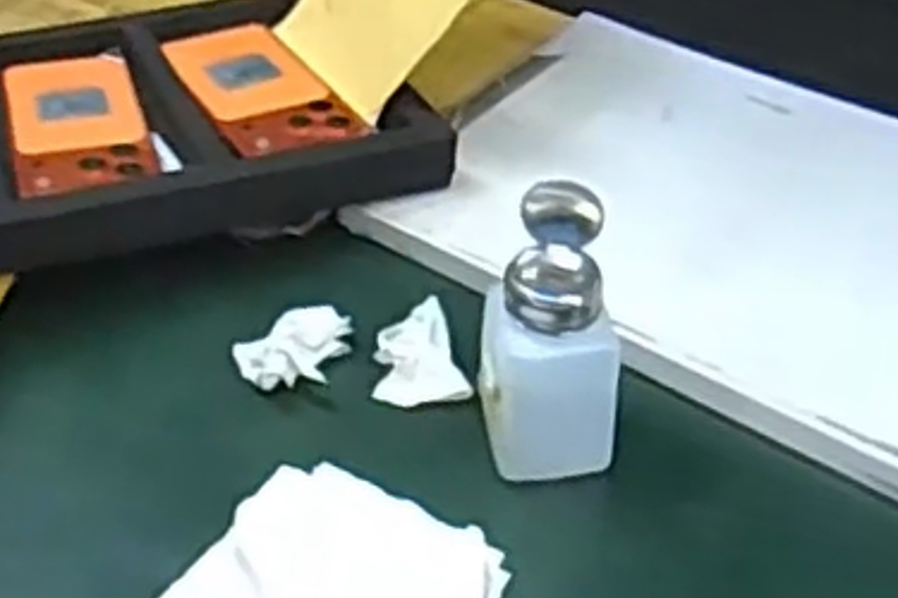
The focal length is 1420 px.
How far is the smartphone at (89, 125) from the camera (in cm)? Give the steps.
Edge pixels: (6, 134), (144, 112)
Real span across the view ≈ 7.6 cm
Span in the image = sqrt((144 - 6)^2 + (134 - 112)^2) = 140 px
Distance = focal length * real span / span in the image = 1420 * 7.6 / 140 = 77.1 cm
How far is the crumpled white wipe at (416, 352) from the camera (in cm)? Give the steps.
Edge pixels: (430, 295), (429, 405)
Real span across the view ≈ 5.3 cm
Span in the image = sqrt((430 - 429)^2 + (405 - 295)^2) = 110 px
Distance = focal length * real span / span in the image = 1420 * 5.3 / 110 = 68.4 cm
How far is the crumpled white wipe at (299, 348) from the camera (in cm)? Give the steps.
Edge pixels: (231, 354), (352, 334)
Real span across the view ≈ 6.0 cm
Span in the image = sqrt((352 - 231)^2 + (354 - 334)^2) = 123 px
Distance = focal length * real span / span in the image = 1420 * 6.0 / 123 = 69.3 cm
